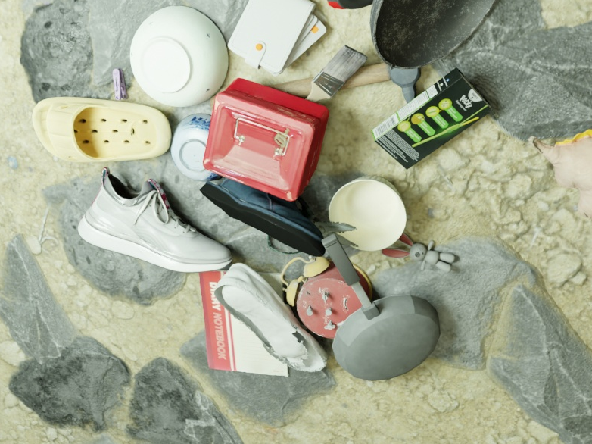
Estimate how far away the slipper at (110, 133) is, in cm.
111.9
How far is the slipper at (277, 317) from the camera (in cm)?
115.6
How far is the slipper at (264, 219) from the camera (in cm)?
104.2
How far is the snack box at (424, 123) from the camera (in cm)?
98.4
